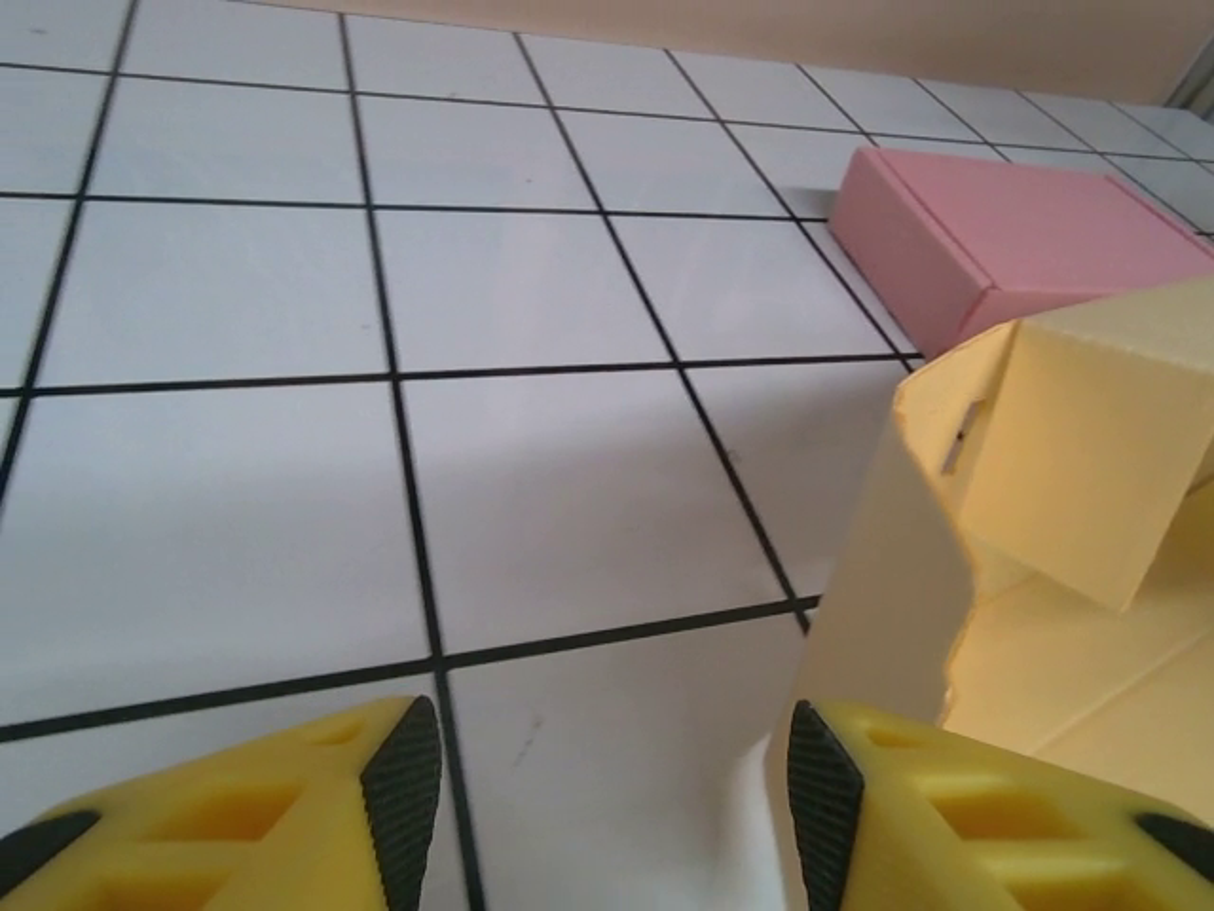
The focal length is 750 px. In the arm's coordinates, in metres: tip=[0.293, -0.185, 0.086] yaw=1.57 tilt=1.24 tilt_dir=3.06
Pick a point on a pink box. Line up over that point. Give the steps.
Pink box: at (968, 245)
Where the gripper would land: (525, 898)
Gap right in the picture ≈ 0.150 m
Gap up in the picture ≈ 0.221 m
Picture right, in the arm's axes = (cos(yaw), sin(yaw)) = (cos(1.57), sin(1.57)) = (0.001, 1.000)
Picture up, in the arm's axes = (-sin(yaw), cos(yaw)) = (-1.000, 0.001)
Move = gap right * picture right + gap up * picture up = 0.150 * (0.001, 1.000) + 0.221 * (-1.000, 0.001) = (-0.221, 0.150) m
Goal = tip + move = (0.293, -0.185) + (-0.221, 0.150) = (0.072, -0.035) m
Length of the move = sqrt((-0.221)^2 + 0.150^2) = 0.267 m
Lined up to begin with (within 0.02 m)? 0.267 >= 0.02, so no
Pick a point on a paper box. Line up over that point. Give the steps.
Paper box: at (1017, 598)
Where the gripper would land: (525, 898)
Gap right in the picture ≈ 0.137 m
Gap up in the picture ≈ 0.082 m
Picture right, in the arm's axes = (cos(yaw), sin(yaw)) = (cos(1.57), sin(1.57)) = (0.001, 1.000)
Picture up, in the arm's axes = (-sin(yaw), cos(yaw)) = (-1.000, 0.001)
Move = gap right * picture right + gap up * picture up = 0.137 * (0.001, 1.000) + 0.082 * (-1.000, 0.001) = (-0.082, 0.137) m
Goal = tip + move = (0.293, -0.185) + (-0.082, 0.137) = (0.211, -0.048) m
Length of the move = sqrt((-0.082)^2 + 0.137^2) = 0.160 m
Lined up to begin with (within 0.02 m)? 0.160 >= 0.02, so no
